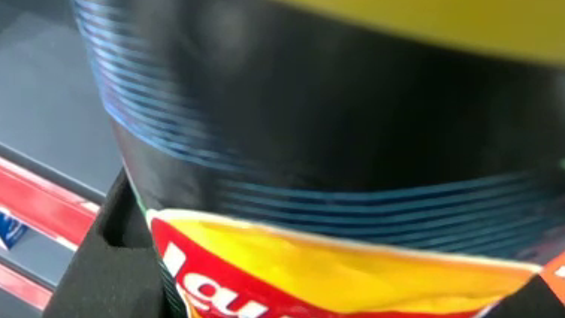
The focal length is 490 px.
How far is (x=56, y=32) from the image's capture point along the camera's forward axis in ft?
1.324

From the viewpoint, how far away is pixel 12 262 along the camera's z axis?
2.201ft

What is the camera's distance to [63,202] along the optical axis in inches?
13.13

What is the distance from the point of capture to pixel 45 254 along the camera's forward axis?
676mm

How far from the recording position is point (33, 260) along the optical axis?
2.201 ft

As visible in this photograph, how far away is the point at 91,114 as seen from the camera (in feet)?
1.198

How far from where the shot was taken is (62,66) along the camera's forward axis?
38.5 centimetres

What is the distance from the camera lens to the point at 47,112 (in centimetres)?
36.1
